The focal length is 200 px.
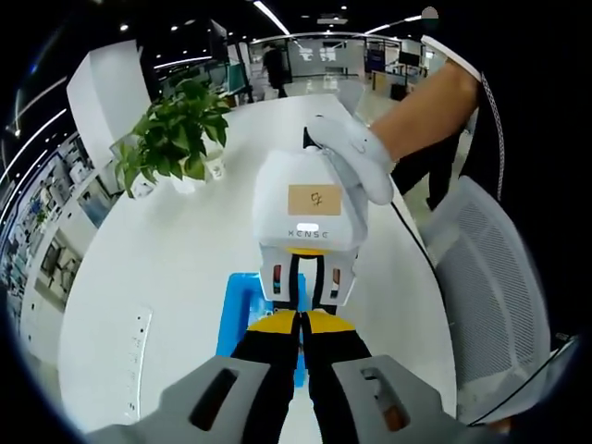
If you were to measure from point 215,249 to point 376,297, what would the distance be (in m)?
0.336

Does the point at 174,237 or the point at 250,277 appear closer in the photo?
the point at 250,277

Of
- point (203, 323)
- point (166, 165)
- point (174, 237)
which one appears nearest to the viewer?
point (203, 323)

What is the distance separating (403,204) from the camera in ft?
1.392

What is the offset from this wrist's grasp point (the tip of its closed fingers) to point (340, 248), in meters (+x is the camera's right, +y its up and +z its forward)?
(0.017, 0.046, -0.020)

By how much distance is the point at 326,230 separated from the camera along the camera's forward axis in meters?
0.092

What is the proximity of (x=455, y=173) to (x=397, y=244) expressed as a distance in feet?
7.237

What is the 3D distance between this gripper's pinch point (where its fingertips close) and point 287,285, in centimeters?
4.9

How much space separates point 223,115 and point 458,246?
5.199 ft

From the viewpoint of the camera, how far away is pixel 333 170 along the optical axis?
0.095 metres

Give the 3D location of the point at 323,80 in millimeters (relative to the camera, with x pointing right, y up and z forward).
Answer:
(712, 4357, 4744)

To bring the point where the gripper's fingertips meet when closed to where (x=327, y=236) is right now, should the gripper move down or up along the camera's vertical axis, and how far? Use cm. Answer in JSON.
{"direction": "up", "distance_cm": 5.2}

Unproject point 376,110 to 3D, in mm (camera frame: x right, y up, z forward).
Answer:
(1395, 2069, 2955)

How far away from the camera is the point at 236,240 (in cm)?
40.9

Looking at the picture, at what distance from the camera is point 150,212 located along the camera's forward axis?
532 millimetres

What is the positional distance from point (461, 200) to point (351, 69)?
628.5 cm

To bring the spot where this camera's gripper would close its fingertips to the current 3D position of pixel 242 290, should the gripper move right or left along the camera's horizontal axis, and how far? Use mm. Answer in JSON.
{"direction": "left", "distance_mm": 102}

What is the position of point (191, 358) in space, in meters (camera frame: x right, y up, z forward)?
(-0.188, -0.233, 0.238)

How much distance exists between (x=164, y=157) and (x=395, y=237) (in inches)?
22.50

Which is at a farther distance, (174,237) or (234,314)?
(174,237)

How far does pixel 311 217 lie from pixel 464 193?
352 mm

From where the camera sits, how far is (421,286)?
0.288 metres

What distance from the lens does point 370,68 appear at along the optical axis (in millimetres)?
4124

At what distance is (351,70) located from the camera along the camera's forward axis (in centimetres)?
441.4

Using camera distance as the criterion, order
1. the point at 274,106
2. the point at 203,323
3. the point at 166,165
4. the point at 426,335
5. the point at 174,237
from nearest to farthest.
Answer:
the point at 426,335, the point at 203,323, the point at 166,165, the point at 174,237, the point at 274,106

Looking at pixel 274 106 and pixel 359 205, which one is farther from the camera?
pixel 274 106

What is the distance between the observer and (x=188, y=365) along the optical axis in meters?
0.228
